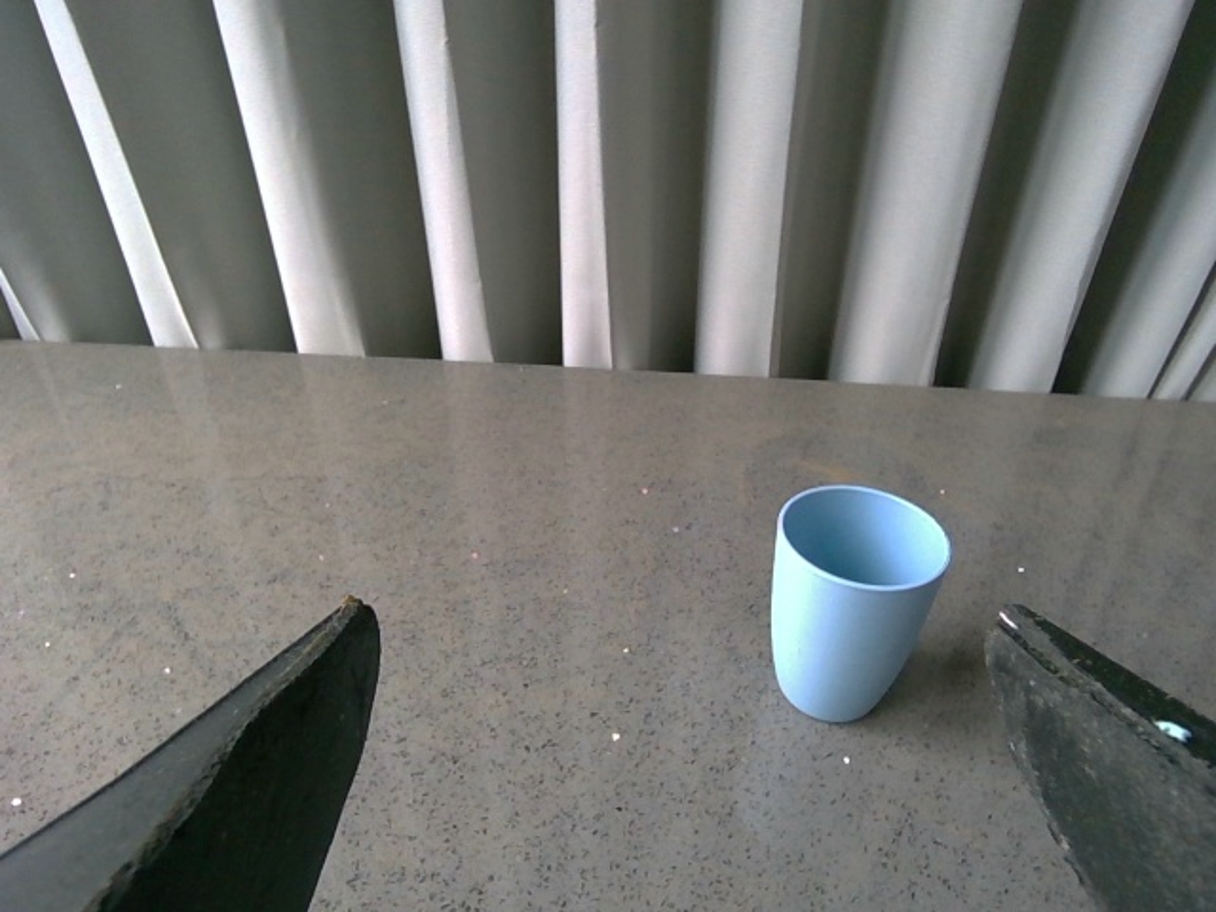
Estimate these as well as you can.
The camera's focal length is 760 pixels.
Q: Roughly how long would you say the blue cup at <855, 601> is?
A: It's about 11.7 centimetres long.
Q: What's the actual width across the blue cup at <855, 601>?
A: It's about 7.0 centimetres across.
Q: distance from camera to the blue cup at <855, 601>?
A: Depth: 32.4 centimetres.
